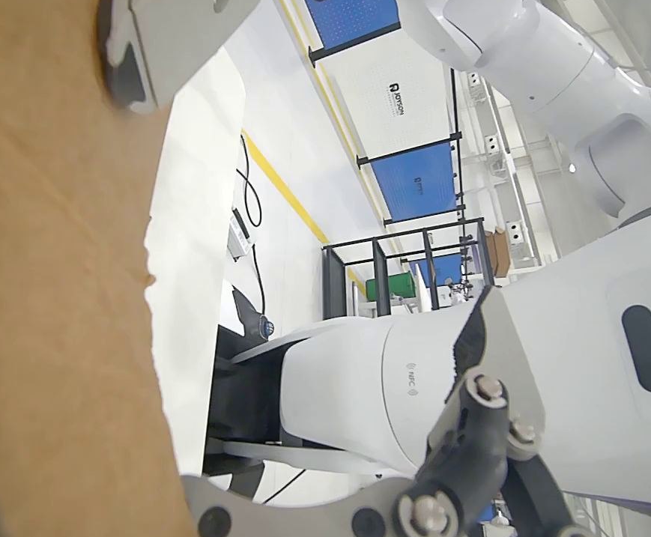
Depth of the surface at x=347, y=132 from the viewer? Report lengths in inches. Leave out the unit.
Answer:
146.2
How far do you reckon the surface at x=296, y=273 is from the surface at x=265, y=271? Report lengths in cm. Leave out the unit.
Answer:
37.2
